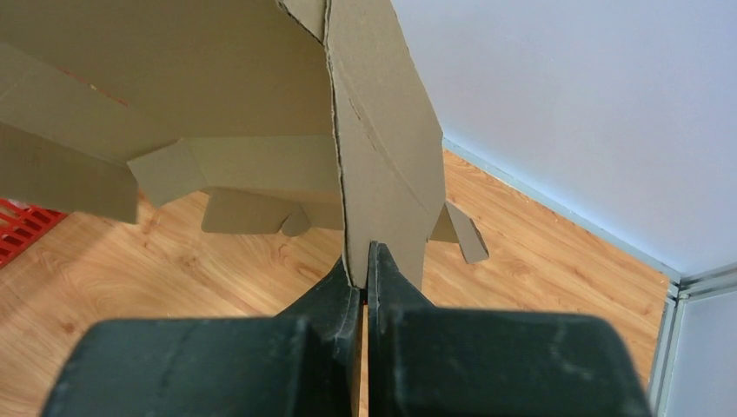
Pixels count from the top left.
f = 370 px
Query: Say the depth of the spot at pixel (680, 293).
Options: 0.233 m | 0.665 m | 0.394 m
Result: 0.665 m
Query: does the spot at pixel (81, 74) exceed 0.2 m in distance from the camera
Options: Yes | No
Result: Yes
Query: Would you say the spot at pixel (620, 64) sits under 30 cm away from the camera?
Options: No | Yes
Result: No
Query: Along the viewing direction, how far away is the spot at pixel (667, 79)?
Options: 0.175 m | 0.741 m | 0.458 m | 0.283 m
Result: 0.458 m
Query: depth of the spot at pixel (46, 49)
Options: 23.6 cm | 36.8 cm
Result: 23.6 cm
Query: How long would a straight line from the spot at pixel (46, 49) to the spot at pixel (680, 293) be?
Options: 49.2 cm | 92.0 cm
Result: 92.0 cm
